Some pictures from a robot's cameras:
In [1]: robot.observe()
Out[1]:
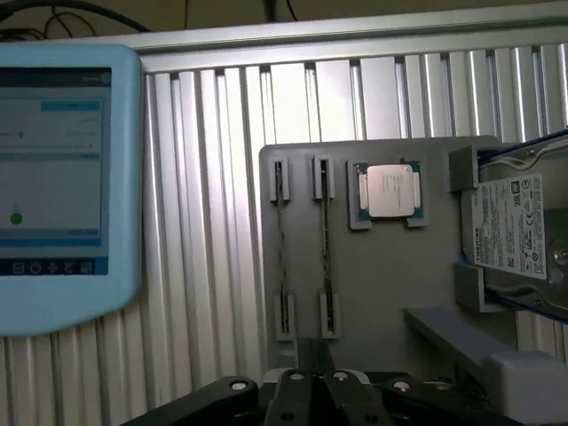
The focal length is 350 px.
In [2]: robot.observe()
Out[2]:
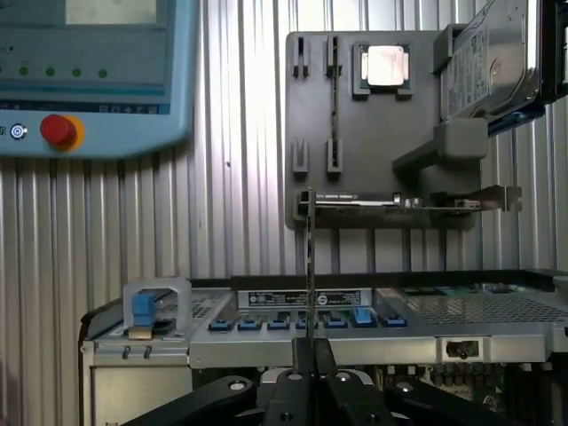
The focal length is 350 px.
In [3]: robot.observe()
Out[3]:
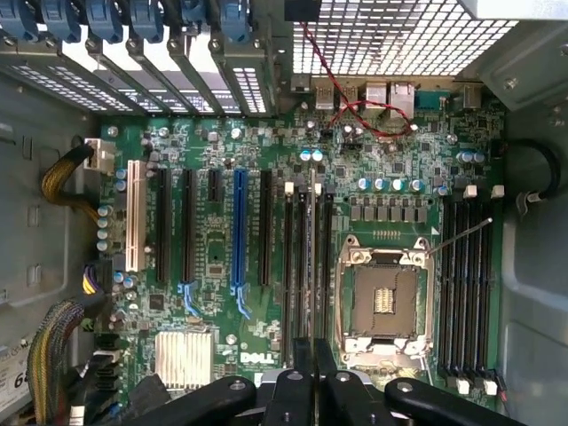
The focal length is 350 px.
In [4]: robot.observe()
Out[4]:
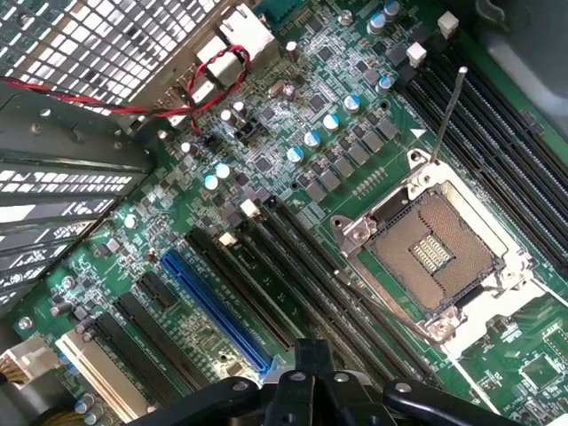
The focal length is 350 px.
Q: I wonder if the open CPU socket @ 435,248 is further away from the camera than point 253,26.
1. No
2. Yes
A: 2.
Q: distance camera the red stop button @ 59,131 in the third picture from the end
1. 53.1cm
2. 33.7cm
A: 2.
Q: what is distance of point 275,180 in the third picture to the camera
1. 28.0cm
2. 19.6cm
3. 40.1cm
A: 1.
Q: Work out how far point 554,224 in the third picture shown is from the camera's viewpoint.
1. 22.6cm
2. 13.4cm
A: 1.
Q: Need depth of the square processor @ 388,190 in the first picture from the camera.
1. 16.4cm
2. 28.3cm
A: 2.
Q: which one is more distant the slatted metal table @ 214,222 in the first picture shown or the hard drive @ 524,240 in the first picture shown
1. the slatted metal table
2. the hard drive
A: 1.
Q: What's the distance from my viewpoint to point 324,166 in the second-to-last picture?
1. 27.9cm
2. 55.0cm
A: 1.
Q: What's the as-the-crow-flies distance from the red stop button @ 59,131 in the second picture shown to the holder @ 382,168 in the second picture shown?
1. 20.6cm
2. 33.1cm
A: 2.
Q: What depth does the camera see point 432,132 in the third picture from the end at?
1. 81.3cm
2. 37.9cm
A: 2.
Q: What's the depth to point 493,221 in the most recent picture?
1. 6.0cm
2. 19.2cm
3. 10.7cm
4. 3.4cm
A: 2.
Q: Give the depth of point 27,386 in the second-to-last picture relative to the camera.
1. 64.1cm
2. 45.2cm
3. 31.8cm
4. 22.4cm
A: 4.
